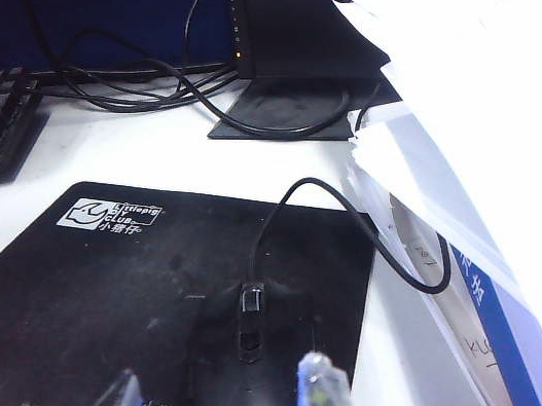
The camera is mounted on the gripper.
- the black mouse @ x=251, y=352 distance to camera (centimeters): 21.6
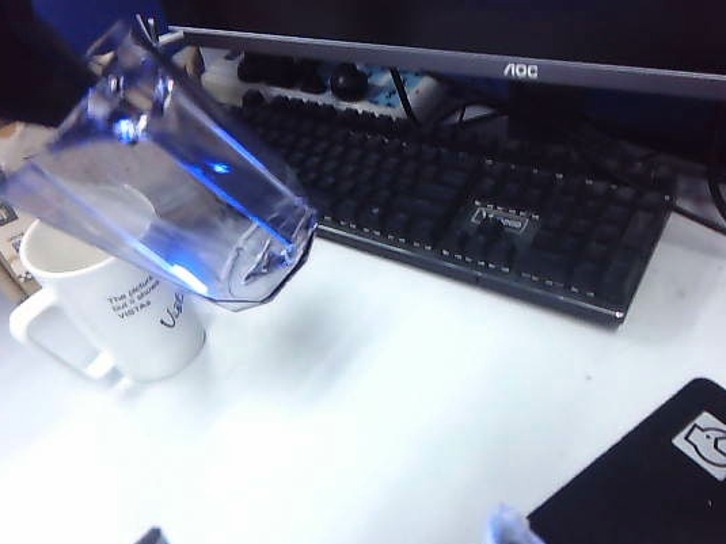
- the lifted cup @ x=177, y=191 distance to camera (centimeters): 21.1
